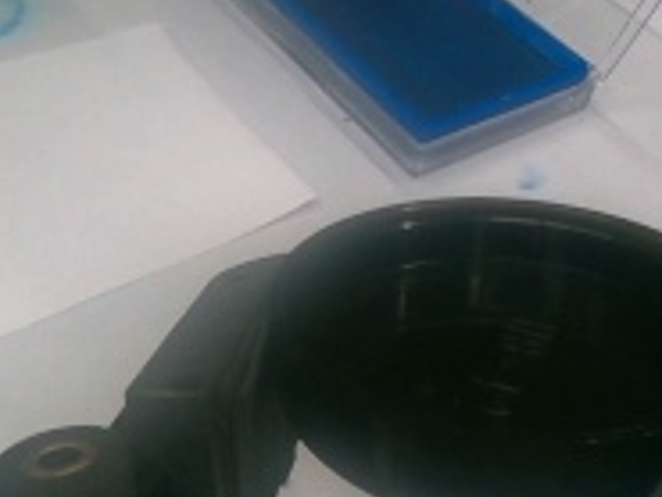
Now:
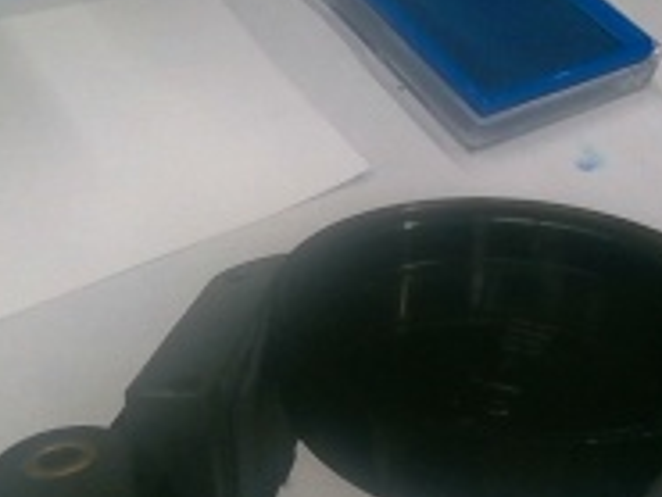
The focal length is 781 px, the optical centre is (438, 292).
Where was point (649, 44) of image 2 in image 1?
[585, 67]
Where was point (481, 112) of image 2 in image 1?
[421, 138]
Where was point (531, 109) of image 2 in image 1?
[470, 133]
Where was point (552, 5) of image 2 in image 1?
[491, 34]
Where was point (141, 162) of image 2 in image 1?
[96, 200]
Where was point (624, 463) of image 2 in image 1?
on the gripper
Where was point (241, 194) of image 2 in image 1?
[192, 226]
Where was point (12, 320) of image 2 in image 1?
out of view
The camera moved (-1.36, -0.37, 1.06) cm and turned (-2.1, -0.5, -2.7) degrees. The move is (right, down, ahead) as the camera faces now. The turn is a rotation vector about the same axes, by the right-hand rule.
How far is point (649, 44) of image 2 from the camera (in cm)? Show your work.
Same point in image 1: (585, 67)
Lens distortion: small
Without the rotation = (585, 67) rotated by (2.1, 0.5, 2.7) degrees = (605, 43)
Disparity in x = 605 - 649 = -44 px
Pixels from centre = 605 - 438 = 167 px
Depth = (focal length * move right - pixels from centre * move ahead) / disparity = (781 * (-1.36) - 167 * 1.06) / (-44) = (-1062.16 - 177.02) / (-44) = -1239.18 / (-44) = 28.2 cm
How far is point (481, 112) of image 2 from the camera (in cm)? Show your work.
Same point in image 1: (421, 138)
Lens distortion: small
Without the rotation = (421, 138) rotated by (2.1, 0.5, 2.7) degrees = (436, 108)
Disparity in x = 436 - 481 = -45 px
Pixels from centre = 436 - 438 = -2 px
Depth = (focal length * move right - pixels from centre * move ahead) / disparity = (781 * (-1.36) - (-2) * 1.06) / (-45) = (-1062.16 - (-2.12)) / (-45) = -1060.04 / (-45) = 23.6 cm
